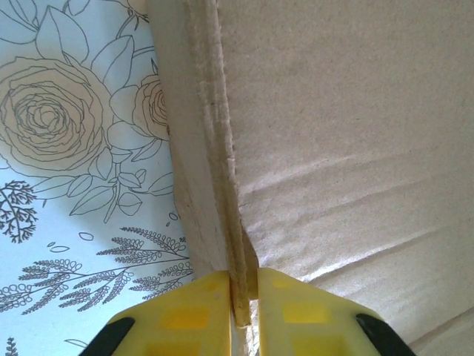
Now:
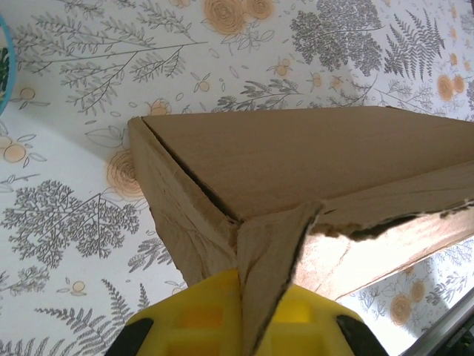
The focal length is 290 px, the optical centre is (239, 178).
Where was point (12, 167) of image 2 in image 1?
out of view
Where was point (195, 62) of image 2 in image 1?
out of view
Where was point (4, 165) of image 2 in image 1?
out of view
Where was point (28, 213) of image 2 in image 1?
out of view
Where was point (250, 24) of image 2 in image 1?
out of view
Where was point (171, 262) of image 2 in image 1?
[88, 308]
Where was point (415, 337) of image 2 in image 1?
out of view
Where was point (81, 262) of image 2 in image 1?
out of view
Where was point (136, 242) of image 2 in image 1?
[21, 260]
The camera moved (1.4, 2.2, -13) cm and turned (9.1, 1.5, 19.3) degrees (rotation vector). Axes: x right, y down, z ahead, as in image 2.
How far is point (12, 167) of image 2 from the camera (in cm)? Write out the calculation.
In image 1: out of view, so can't triangulate
Depth by eye ≈ 19.3 cm
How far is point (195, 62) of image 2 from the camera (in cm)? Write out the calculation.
In image 1: out of view, so can't triangulate
Depth by eye ≈ 25.6 cm
